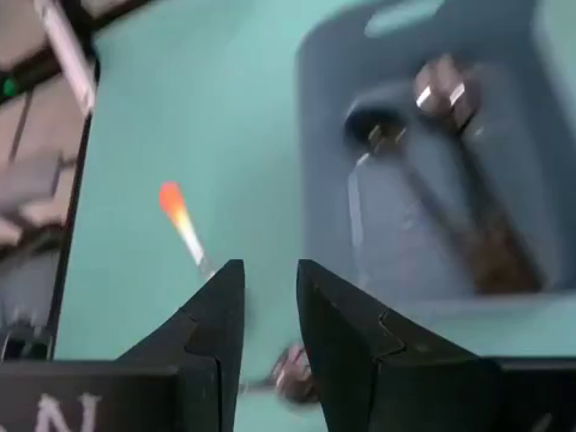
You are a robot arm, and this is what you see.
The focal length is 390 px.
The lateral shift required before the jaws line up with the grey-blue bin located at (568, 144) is seventeen centimetres right.
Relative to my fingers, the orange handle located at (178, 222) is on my left.
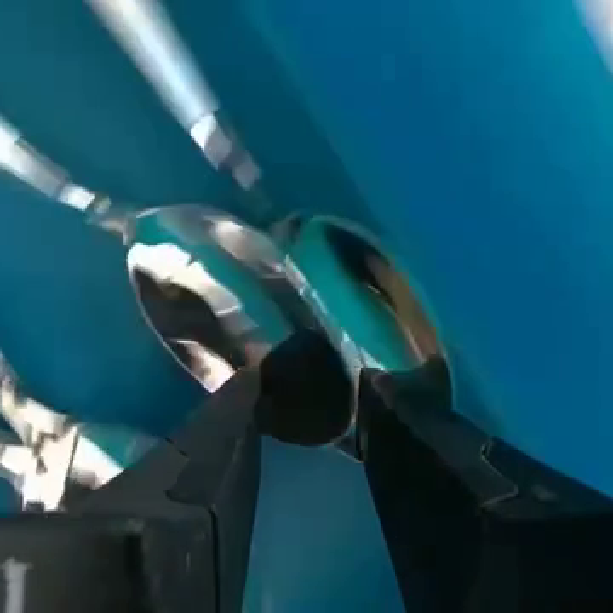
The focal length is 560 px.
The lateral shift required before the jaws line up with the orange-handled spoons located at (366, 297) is one centimetre right.
